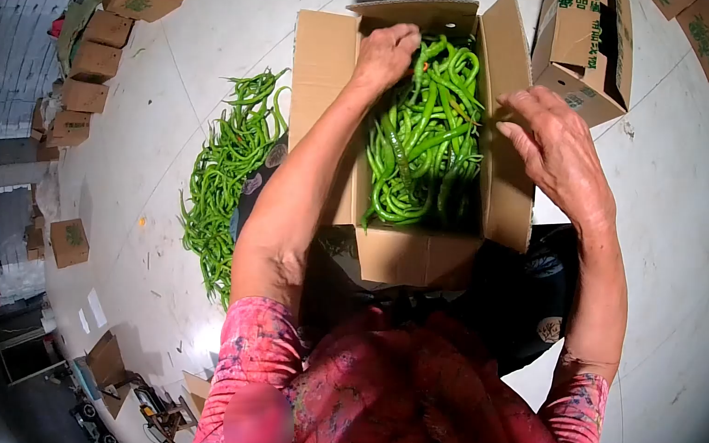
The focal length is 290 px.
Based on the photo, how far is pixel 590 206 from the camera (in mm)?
169

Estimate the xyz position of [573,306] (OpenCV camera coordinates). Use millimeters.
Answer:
(237, 91, 231)

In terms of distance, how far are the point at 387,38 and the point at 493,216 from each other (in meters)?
0.27

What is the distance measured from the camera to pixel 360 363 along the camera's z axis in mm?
311

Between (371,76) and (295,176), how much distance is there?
0.467 feet

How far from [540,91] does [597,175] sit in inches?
3.71

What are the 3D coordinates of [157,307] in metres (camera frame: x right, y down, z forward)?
(-0.994, 0.432, 1.137)

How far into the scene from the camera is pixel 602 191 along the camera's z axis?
166 millimetres

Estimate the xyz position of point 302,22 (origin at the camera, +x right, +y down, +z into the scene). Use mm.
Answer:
(-82, -315, 365)

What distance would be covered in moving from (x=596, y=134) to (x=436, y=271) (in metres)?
0.63

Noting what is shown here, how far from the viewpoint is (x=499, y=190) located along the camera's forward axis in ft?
1.09

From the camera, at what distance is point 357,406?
23.8cm

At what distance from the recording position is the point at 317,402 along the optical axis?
23.1 centimetres

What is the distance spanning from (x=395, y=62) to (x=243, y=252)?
0.28m

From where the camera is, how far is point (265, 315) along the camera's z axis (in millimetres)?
239

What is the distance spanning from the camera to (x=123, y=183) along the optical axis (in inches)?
45.04

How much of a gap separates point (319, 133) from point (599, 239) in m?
0.29

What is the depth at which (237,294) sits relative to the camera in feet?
0.86
